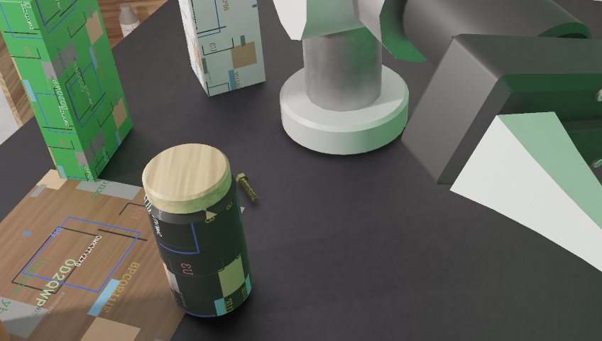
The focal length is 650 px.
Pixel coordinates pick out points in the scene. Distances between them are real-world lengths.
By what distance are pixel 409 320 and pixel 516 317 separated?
0.078 metres

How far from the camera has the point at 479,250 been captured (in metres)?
0.527

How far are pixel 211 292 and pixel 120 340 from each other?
81mm

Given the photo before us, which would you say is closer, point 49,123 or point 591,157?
point 591,157

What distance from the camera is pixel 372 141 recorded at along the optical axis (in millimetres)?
620

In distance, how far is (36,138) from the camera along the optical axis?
681 millimetres

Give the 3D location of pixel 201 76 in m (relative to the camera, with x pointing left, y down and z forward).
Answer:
(0.110, -0.105, 0.719)

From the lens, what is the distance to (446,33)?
0.282 metres

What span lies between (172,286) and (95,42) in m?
0.255

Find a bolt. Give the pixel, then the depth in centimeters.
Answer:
(246, 186), 59.3 centimeters

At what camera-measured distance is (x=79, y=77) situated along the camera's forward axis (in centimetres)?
57.6

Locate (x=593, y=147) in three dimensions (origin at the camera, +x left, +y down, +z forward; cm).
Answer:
(-11.3, -0.9, 25.0)

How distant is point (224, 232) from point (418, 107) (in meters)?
0.232

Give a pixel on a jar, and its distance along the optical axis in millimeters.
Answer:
(198, 229), 424 millimeters

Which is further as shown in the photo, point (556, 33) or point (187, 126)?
point (187, 126)

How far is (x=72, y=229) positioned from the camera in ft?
1.881

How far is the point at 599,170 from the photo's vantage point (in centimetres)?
59.1

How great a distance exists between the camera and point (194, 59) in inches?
28.77

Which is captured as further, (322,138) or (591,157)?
(322,138)
